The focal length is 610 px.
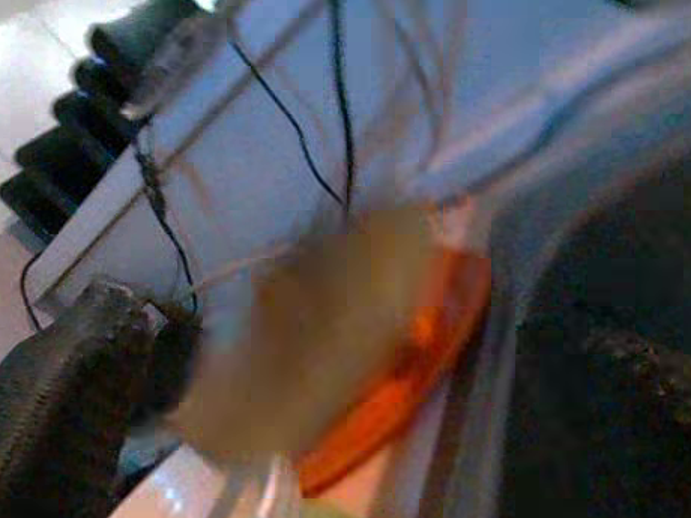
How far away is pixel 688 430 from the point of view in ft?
0.228

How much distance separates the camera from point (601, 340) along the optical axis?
84 millimetres

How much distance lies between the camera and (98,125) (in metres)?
0.693

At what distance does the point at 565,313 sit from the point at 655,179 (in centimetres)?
31.3

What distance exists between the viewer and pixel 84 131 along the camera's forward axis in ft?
2.276

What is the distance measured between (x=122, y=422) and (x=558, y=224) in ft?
1.142

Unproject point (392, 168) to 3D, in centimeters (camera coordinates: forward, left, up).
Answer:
(53.5, -4.0, 7.8)

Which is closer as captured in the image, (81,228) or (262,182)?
(262,182)

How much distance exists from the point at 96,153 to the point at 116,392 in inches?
27.45

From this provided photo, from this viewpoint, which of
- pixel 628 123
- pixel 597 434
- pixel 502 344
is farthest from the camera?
pixel 628 123

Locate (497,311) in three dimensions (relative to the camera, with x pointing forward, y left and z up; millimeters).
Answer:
(357, -88, -31)

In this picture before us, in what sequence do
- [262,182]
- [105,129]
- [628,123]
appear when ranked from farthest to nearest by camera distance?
[105,129]
[262,182]
[628,123]

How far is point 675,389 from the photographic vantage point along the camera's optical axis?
0.239 feet

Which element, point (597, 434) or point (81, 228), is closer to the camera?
point (597, 434)

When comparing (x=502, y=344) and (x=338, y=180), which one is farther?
(x=338, y=180)

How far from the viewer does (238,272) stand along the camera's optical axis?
0.666 metres

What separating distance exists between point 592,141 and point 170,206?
16.45 inches

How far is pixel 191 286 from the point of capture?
27.74 inches

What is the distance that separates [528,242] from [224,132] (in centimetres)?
30.3

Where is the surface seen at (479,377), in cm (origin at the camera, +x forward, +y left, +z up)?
(31.9, -6.9, -6.2)

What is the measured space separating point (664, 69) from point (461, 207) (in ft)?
0.550

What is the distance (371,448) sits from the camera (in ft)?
1.099

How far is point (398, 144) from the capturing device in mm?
519
